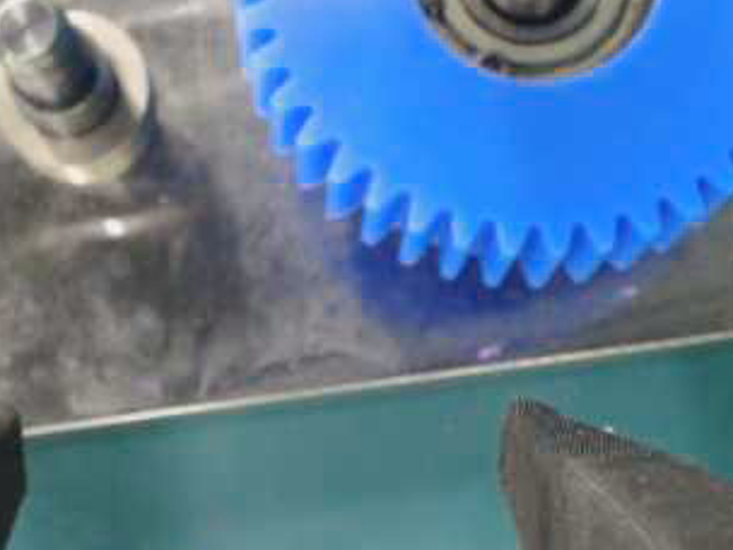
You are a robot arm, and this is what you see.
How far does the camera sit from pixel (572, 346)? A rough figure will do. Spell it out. Twenty-six centimetres.
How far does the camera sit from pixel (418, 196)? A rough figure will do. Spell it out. Twenty-one centimetres.
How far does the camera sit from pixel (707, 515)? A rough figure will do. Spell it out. Twelve centimetres.
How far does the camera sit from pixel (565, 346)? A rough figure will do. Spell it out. Twenty-six centimetres.
